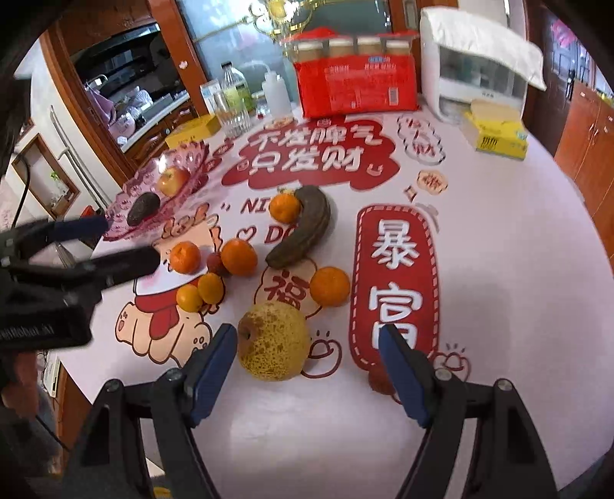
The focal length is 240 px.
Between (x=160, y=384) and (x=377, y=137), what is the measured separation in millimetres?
479

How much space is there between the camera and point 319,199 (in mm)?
288

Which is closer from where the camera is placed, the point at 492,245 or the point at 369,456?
the point at 369,456

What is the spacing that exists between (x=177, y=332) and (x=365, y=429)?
0.788ft

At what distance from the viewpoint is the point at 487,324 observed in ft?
0.615

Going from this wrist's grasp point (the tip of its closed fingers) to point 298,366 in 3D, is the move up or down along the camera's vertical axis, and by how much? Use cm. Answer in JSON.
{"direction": "down", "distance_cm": 4.8}

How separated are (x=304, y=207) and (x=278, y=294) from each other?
0.111m

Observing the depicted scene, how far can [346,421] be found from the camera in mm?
174

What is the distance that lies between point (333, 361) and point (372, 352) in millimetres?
38

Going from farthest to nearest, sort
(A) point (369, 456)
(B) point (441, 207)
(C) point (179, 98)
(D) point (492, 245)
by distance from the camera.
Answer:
1. (C) point (179, 98)
2. (B) point (441, 207)
3. (D) point (492, 245)
4. (A) point (369, 456)

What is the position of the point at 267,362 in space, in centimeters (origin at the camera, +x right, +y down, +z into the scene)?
(-3.1, 7.6, 16.8)

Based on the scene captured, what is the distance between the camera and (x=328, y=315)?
0.767 ft

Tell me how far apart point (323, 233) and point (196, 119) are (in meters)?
0.649

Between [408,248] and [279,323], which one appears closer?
[279,323]

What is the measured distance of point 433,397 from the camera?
0.210ft

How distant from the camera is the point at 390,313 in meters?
0.221

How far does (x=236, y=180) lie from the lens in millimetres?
399

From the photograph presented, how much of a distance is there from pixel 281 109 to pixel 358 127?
248 mm

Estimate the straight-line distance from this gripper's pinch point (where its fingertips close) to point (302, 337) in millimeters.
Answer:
62

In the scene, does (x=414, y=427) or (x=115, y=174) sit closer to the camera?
(x=414, y=427)

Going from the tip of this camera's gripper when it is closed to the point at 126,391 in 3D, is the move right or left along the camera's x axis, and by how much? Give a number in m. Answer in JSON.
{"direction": "left", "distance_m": 0.072}

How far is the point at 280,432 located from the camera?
17.7 cm

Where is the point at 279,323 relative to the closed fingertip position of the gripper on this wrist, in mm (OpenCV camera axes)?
(-23, 9, 50)

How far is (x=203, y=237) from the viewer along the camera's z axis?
33.4cm

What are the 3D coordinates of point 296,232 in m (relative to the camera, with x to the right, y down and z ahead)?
(-0.013, -0.037, 0.268)

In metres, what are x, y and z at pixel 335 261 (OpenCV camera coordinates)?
(0.032, -0.003, 0.266)

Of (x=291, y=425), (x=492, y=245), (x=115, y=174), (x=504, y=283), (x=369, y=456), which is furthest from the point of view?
(x=115, y=174)
